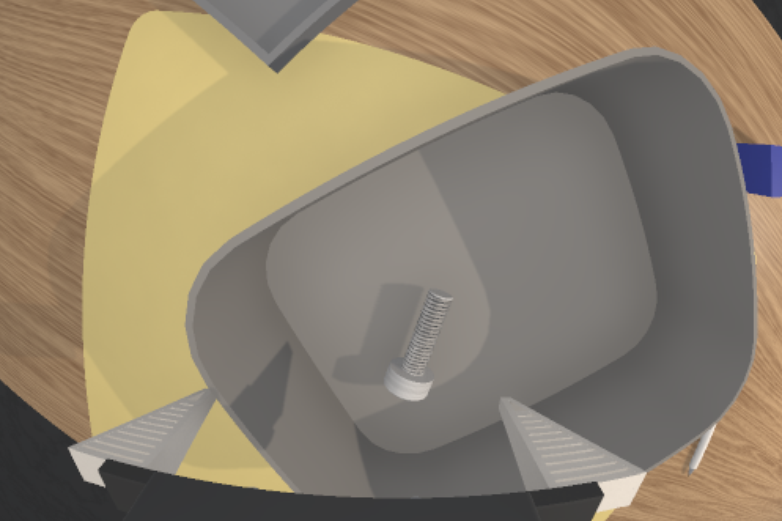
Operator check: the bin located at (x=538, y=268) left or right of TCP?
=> right
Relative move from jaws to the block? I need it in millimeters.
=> 232 mm to the right, then 100 mm up, then 44 mm forward
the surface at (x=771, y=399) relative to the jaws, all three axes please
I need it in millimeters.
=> 374 mm to the right, then 88 mm down, then 73 mm forward
